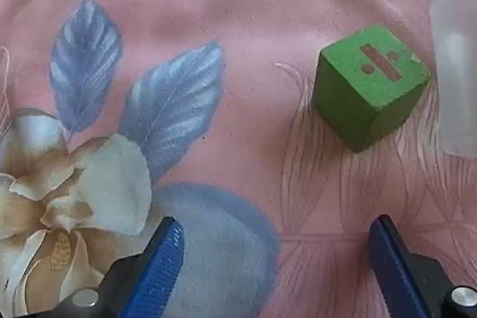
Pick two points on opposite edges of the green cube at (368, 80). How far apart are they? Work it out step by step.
Physical size: about 4.1 cm
Edges: (324, 120), (407, 47)
Size in the image = sqrt((407 - 324)^2 + (120 - 47)^2) = 111 px
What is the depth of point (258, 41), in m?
0.16
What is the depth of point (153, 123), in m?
0.15
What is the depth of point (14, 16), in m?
0.21
